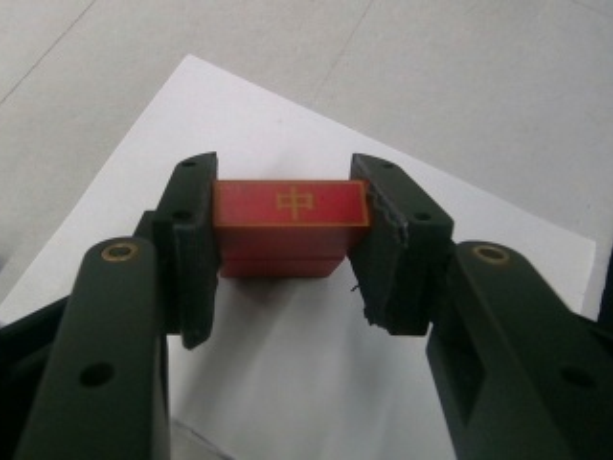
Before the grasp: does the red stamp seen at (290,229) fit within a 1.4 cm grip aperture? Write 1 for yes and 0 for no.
0
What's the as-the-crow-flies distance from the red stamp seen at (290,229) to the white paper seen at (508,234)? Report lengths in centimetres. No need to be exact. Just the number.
8
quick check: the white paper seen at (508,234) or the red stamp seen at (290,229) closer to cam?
red stamp
